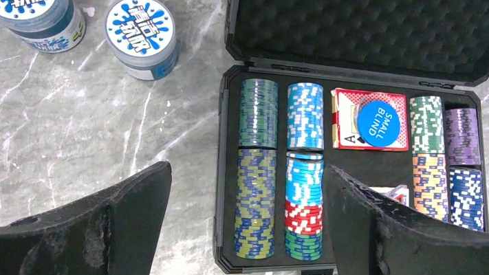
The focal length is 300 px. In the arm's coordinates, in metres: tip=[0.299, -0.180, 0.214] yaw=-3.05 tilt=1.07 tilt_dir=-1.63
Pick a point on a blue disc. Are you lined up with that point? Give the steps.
Blue disc: at (378, 119)
Going straight down, the gripper lands at: (205, 175)
Error right in the image ≈ 0.173 m
Error up in the image ≈ 0.060 m
Image right, in the arm's axes = (cos(yaw), sin(yaw)) = (cos(-3.05), sin(-3.05)) = (-0.996, -0.091)
Image up, in the arm's axes = (-sin(yaw), cos(yaw)) = (0.091, -0.996)
Move = error right · image right + error up · image up = 0.173 · (-0.996, -0.091) + 0.060 · (0.091, -0.996) = (-0.167, -0.076) m
New position = tip + move = (0.299, -0.180) + (-0.167, -0.076) = (0.132, -0.256) m
Distance to move = √((-0.167)² + (-0.076)²) = 0.183 m
Lined up (within 0.02 m)? 0.183 ≥ 0.02, so no
